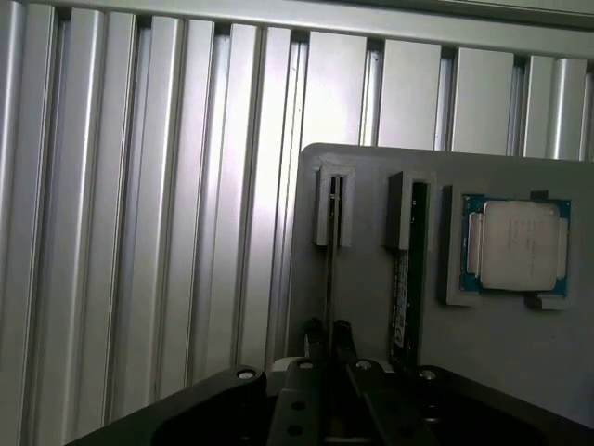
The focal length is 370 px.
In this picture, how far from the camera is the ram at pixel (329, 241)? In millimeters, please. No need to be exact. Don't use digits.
one hundred sixty-two millimetres
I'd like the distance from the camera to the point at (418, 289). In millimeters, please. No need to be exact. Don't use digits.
one hundred fifty-eight millimetres
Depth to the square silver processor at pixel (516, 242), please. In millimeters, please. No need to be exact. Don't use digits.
one hundred seventy-one millimetres
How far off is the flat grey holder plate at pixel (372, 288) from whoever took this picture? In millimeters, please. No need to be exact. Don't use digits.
one hundred eighty-two millimetres
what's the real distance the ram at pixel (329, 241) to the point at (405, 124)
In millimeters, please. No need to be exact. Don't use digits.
seventy-seven millimetres
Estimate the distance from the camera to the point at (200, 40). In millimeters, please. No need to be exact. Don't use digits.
one hundred eighty-six millimetres
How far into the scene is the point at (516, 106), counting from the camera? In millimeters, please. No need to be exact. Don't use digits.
one hundred ninety-six millimetres
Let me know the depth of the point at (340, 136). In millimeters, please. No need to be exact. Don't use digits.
one hundred eighty-eight millimetres
